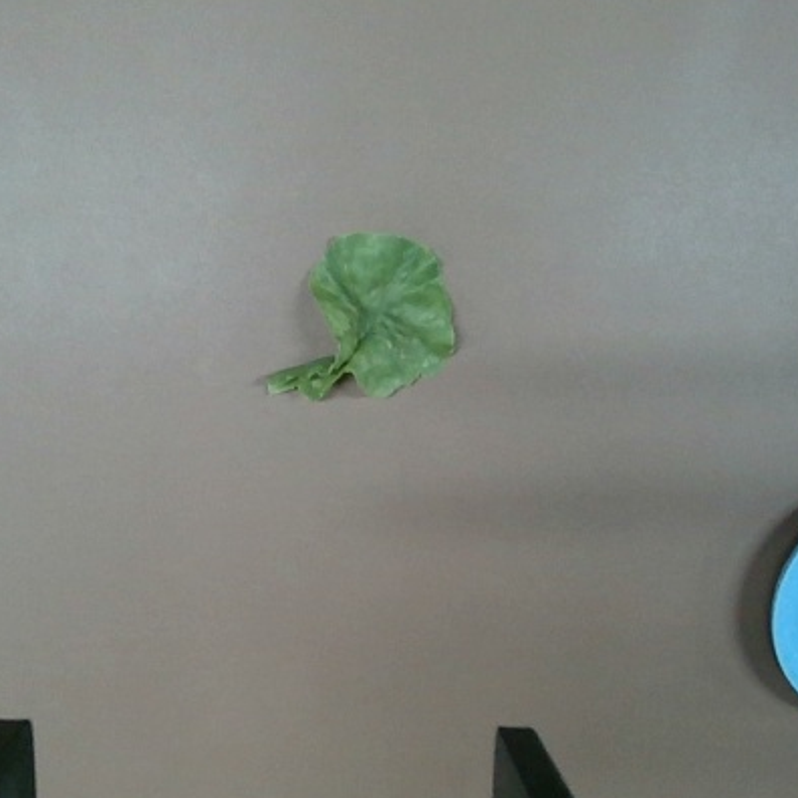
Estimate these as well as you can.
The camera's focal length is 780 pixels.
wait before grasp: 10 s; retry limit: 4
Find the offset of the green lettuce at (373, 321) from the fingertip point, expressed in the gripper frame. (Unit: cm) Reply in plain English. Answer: From the current fingertip position, the green lettuce at (373, 321) is reached by moving 5.1 centimetres right, 13.2 centimetres up and 39.6 centimetres forward.
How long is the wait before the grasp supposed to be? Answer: The wait before the grasp is 10 s.
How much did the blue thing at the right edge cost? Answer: I can't tell its price from the photo.
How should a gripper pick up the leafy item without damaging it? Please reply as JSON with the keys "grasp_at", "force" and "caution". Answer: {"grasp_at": "the narrow stem end", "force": "gentle", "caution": "avoid crushing or tearing the thin, ruffled part"}
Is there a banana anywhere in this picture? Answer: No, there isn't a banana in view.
